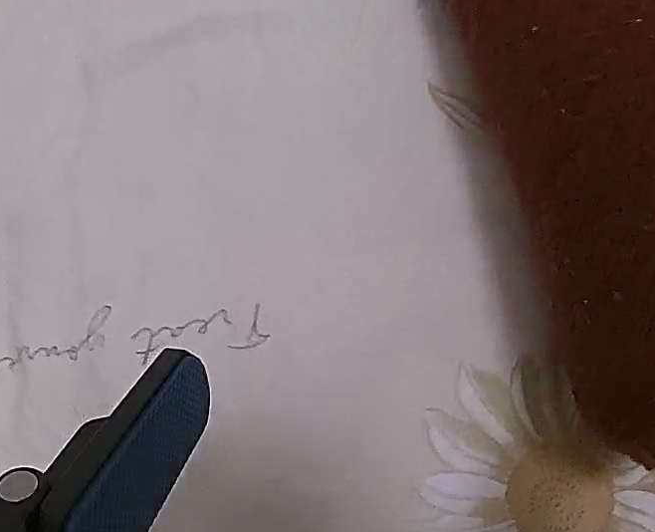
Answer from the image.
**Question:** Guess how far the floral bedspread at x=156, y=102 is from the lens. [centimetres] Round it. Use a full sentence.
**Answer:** The estimated depth of the floral bedspread at x=156, y=102 from the camera is 23 centimetres.

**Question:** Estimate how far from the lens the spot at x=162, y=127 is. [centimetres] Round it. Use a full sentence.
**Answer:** The spot at x=162, y=127 is at a depth of 23 centimetres.

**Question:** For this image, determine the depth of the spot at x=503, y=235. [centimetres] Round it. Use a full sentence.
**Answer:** The spot at x=503, y=235 lies at roughly 20 centimetres from the camera.

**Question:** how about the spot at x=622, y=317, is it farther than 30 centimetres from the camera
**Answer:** no

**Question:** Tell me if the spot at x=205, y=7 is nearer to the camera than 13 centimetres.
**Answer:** no

